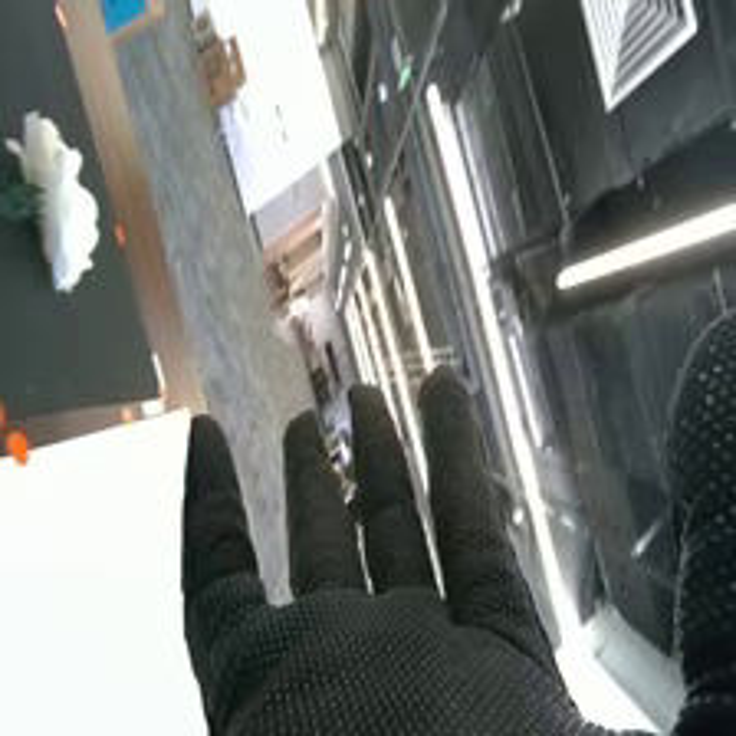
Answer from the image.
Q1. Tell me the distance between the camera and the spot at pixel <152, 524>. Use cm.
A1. 33.1

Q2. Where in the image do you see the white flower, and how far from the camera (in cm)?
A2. <64, 205>, 26.7 centimeters

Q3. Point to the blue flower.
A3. No blue flower in view

